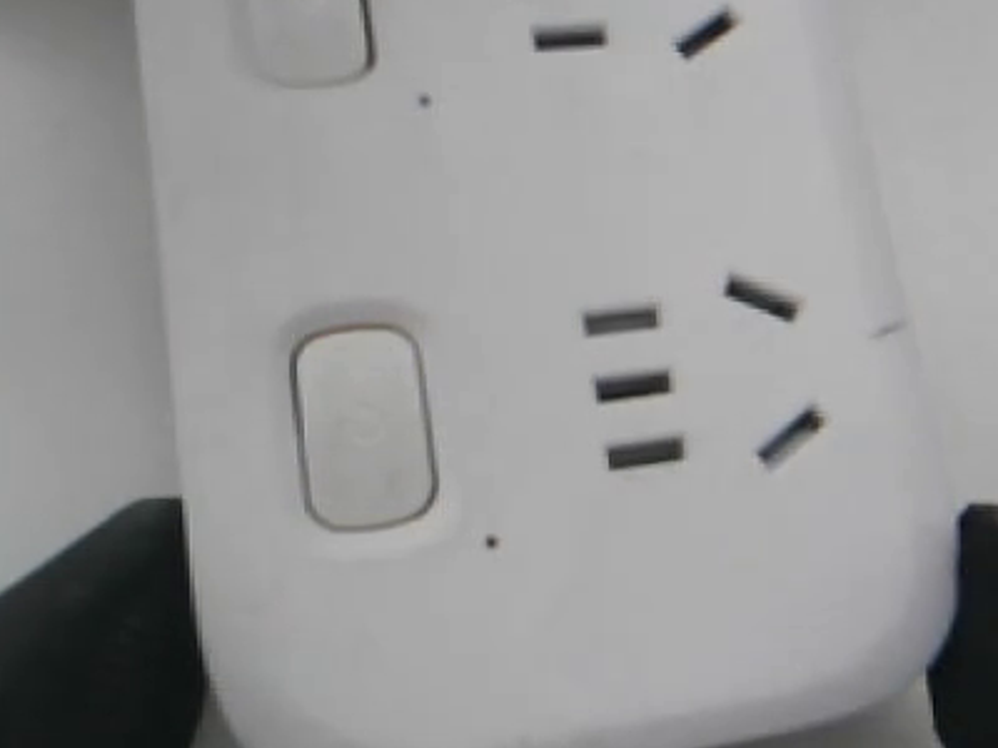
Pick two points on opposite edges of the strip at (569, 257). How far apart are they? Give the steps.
Physical span ≈ 6.4 cm
Endpoints: (167, 302), (878, 223)
Apparent span = sqrt((878 - 167)^2 + (302 - 223)^2) = 715 px
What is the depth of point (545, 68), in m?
0.112
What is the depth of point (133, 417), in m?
0.128
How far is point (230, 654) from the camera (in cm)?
9.3
